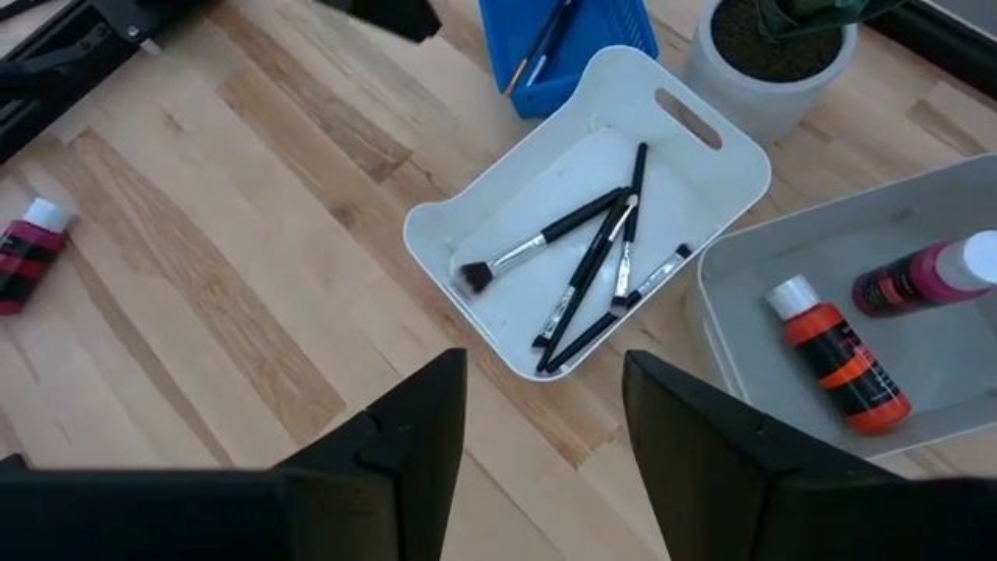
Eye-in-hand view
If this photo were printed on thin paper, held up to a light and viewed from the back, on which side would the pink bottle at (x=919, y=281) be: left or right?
left

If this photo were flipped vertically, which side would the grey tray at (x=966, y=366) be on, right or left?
right

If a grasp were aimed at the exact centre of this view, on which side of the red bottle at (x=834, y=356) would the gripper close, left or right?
left

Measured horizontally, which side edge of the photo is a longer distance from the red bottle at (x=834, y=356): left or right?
left

